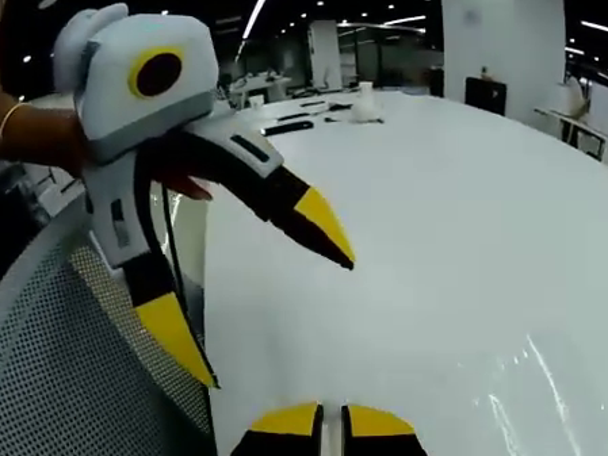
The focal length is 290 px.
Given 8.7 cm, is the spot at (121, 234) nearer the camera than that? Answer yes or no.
no
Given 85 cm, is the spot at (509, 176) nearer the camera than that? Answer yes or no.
yes
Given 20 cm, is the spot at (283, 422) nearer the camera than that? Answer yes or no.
yes
